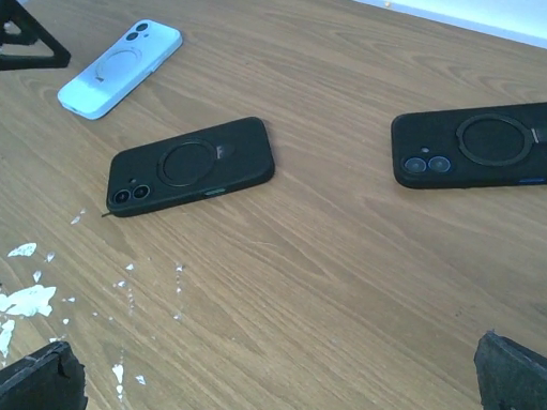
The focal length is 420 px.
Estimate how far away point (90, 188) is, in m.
0.399
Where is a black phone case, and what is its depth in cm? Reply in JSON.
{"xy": [225, 158], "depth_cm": 37.0}
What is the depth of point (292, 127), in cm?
39.0
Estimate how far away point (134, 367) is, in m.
0.296
